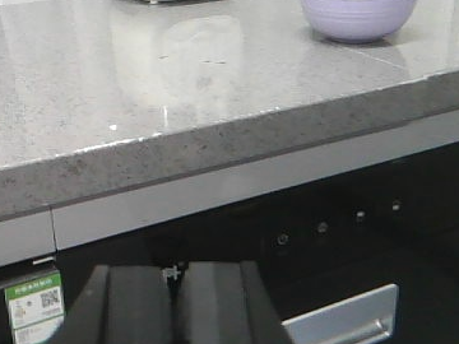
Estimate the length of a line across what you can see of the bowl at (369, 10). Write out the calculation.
Real size ≈ 11.7 cm
Edges: (304, 10), (412, 10)
Size in pixels = 412 − 304 = 108 px
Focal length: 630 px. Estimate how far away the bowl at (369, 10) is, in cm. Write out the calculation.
Depth = focal length × real size / size in pixels = 630 × 11.7 / 108 = 68.2 cm
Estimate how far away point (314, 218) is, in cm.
63.9
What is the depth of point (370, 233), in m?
0.680
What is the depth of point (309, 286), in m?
0.668
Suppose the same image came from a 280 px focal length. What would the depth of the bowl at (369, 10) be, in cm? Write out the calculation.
Depth = focal length × real size / size in pixels = 280 × 11.7 / 108 = 30.3 cm
